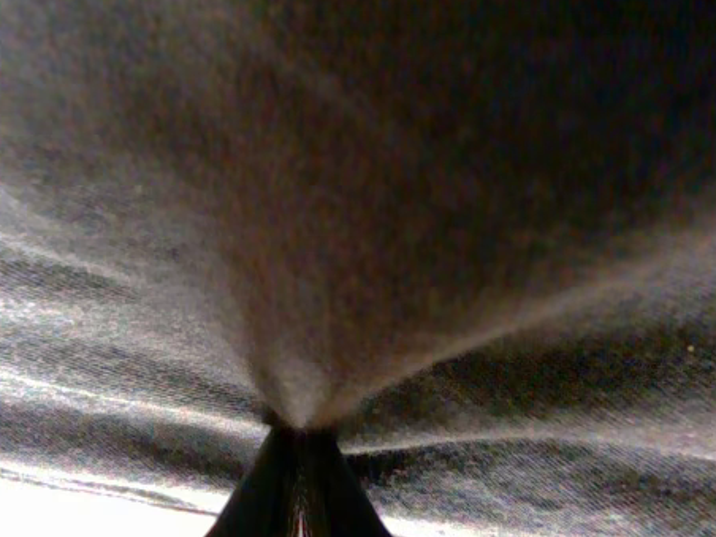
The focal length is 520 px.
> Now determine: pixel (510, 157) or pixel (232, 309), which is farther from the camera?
Pixel (232, 309).
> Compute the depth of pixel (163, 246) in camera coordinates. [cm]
Around 6.5 centimetres.
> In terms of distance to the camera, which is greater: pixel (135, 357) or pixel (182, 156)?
Pixel (135, 357).
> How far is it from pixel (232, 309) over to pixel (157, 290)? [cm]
Around 1.1 centimetres.
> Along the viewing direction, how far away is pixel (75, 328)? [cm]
Around 7.8 centimetres.
